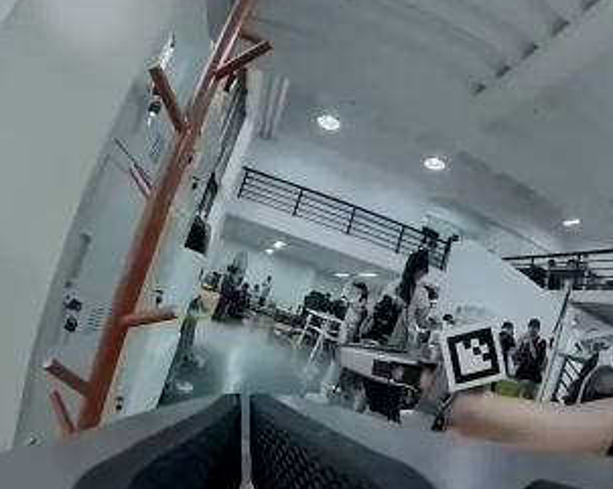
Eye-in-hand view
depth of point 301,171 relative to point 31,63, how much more 418.0cm
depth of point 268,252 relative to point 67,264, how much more 407.8cm
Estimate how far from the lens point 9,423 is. 34.6cm
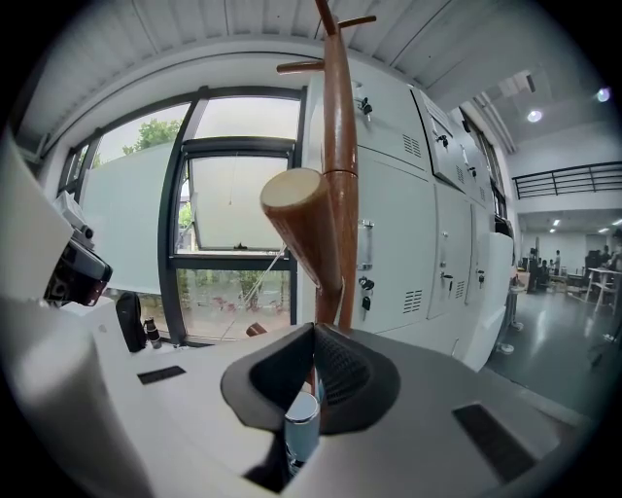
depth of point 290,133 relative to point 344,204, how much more 91.7cm
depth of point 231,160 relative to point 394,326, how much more 59.6cm
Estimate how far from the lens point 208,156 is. 85.9cm
